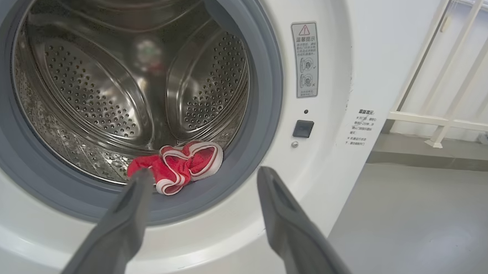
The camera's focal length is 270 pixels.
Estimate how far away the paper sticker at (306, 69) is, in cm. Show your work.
Real size ≈ 8.1 cm
Edge pixels: (303, 23), (309, 96)
Apparent size = √((309 − 303)² + (96 − 23)²) = 73 px
Depth = focal length × real size / apparent size = 270 × 8.1 / 73 = 30.0 cm
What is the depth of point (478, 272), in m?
0.83
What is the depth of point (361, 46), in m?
0.28
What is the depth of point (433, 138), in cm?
158.1
